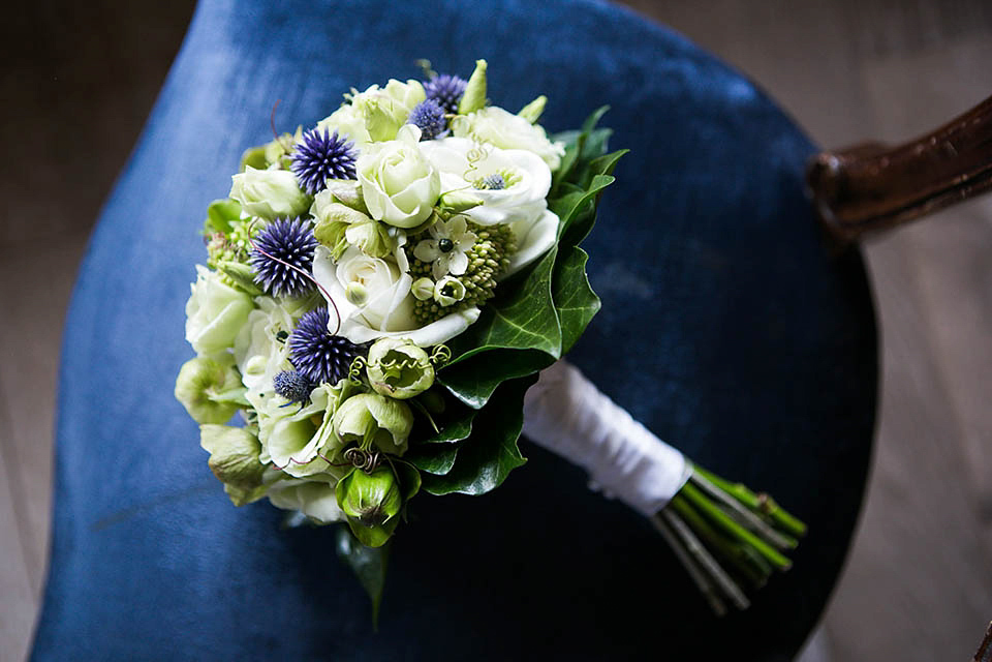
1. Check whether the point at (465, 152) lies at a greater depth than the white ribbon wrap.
No
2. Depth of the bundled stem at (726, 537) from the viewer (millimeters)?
697 mm
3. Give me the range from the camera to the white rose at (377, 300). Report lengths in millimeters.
516 mm
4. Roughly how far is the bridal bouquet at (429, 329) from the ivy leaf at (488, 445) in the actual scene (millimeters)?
64 mm
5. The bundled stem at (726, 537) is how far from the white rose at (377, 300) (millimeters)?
287 mm
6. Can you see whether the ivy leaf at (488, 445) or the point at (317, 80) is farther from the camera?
The point at (317, 80)
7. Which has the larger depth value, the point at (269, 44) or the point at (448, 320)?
The point at (269, 44)
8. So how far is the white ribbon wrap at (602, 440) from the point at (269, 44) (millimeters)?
306 mm
